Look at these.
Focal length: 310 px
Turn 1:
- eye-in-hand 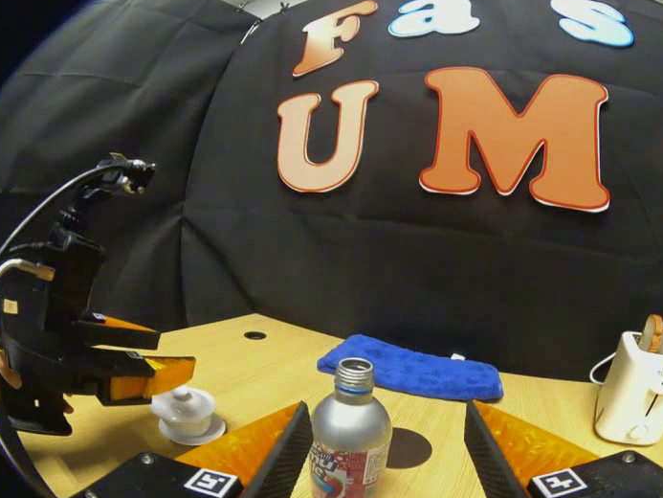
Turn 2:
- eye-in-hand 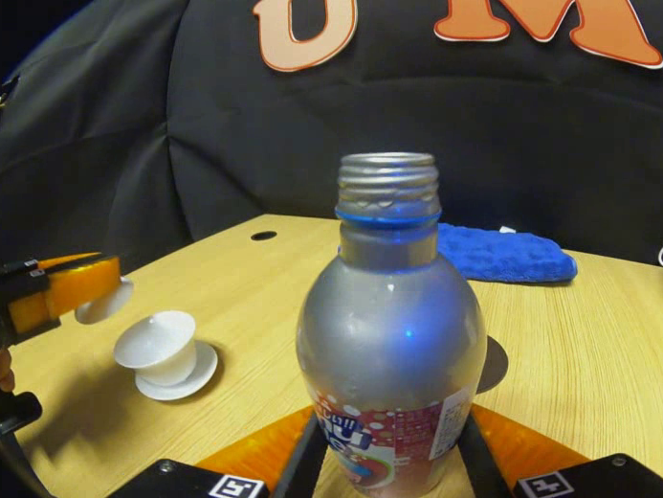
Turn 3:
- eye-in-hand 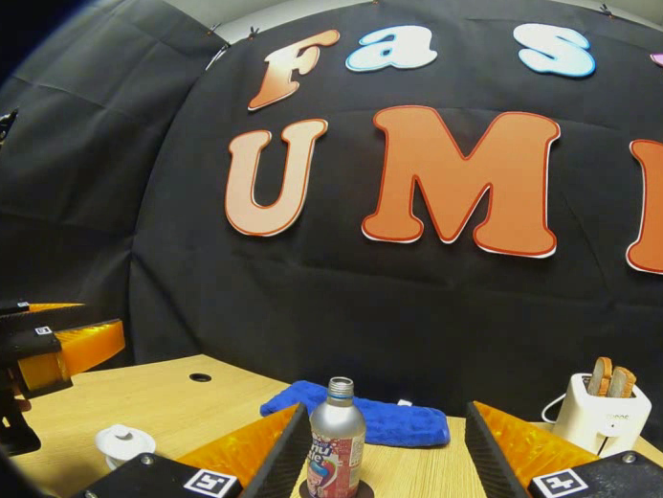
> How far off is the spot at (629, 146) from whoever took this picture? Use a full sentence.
Seen from the camera, the spot at (629, 146) lies at a depth of 335 mm.
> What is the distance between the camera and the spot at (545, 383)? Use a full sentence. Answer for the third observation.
Relative to the camera, the spot at (545, 383) sits at a depth of 400 mm.
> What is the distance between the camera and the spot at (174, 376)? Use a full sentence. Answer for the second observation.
Looking through the camera, the spot at (174, 376) is about 218 mm away.
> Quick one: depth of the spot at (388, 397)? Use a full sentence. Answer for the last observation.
The distance between the lens and the spot at (388, 397) is 545 mm.
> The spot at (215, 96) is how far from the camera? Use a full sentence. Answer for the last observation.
The camera is separated from the spot at (215, 96) by 931 mm.
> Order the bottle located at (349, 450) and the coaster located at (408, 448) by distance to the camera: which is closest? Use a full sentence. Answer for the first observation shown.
Between the bottle located at (349, 450) and the coaster located at (408, 448), the lens is nearest to the bottle.
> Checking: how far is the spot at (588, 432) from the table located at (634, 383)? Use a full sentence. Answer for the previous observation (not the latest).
The real-world distance between the spot at (588, 432) and the table located at (634, 383) is approximately 78 mm.
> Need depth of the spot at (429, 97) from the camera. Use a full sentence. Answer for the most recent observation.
The distance from the camera to the spot at (429, 97) is 549 mm.
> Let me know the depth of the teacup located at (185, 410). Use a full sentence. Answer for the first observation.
The estimated depth of the teacup located at (185, 410) from the camera is 279 mm.
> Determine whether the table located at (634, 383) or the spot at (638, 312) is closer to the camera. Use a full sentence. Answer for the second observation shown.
Of the table located at (634, 383) and the spot at (638, 312), the lower depth value goes to the table located at (634, 383).
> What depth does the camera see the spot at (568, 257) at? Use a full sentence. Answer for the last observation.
The spot at (568, 257) sits 394 mm from the camera.
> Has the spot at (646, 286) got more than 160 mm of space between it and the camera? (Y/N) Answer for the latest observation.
Y
